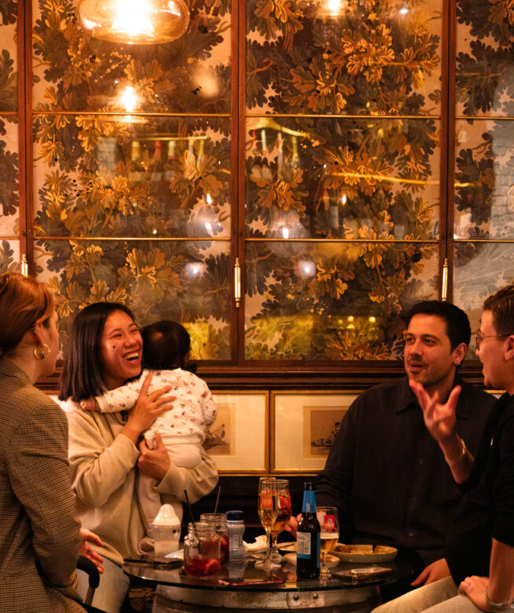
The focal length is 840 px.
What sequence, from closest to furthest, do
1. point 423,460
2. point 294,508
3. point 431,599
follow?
1. point 431,599
2. point 423,460
3. point 294,508

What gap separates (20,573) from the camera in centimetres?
204

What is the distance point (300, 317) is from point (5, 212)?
1652mm

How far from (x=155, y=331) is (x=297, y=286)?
104cm

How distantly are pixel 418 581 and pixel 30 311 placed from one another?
5.94ft

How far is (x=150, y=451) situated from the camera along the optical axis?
3266 mm

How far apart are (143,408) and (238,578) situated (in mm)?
960

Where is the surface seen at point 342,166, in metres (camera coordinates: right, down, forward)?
(0.45, -0.74, 4.51)

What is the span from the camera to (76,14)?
4.45 metres

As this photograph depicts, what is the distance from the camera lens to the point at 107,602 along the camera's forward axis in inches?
120

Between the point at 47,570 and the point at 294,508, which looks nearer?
the point at 47,570

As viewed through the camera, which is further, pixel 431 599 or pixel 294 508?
pixel 294 508

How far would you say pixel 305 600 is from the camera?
8.41ft

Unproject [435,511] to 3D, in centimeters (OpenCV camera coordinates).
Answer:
(72, 83, 340)

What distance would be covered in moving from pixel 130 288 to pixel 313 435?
48.6 inches

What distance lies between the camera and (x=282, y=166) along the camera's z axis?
4.48 metres

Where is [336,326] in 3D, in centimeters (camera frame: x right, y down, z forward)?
(42, 10, 448)

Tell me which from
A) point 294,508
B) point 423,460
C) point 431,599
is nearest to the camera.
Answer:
point 431,599

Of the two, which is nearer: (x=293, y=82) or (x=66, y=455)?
(x=66, y=455)

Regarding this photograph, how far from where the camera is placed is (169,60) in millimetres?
4476

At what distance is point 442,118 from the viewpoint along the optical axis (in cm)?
453

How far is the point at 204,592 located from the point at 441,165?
9.14 feet

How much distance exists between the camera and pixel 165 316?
175 inches
